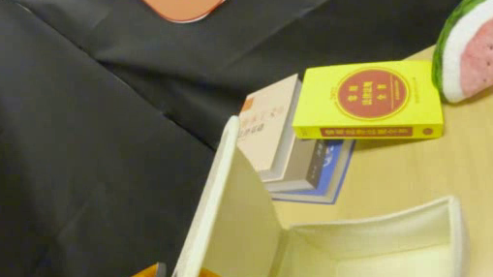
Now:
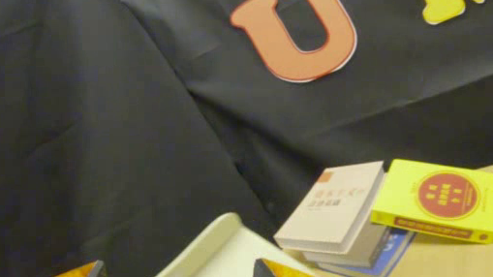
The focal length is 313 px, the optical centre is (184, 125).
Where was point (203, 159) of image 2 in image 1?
[134, 121]
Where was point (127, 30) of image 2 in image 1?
[22, 24]
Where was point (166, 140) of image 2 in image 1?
[92, 115]
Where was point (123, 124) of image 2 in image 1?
[47, 112]
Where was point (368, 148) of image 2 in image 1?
[283, 65]
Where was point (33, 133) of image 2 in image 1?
out of view
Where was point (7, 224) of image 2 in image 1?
out of view
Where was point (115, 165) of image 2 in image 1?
[54, 152]
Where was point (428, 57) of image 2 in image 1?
out of view
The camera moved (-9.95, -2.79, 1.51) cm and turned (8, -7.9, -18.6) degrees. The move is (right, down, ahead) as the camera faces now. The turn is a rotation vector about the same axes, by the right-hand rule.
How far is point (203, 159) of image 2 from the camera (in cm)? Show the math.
Match in image 1: (134, 121)
Lens distortion: too large to triangulate
Depth ≈ 102.5 cm
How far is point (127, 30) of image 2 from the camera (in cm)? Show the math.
Match in image 1: (22, 24)
Lens distortion: too large to triangulate
Depth ≈ 106.1 cm
